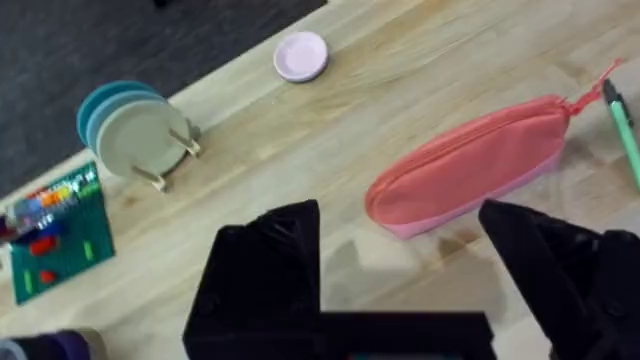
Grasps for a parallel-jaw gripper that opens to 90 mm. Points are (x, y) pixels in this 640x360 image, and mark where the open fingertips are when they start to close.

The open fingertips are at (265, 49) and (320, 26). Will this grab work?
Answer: No

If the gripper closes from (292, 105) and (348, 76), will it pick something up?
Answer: No

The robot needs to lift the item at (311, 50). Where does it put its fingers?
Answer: [[274, 73], [330, 48]]

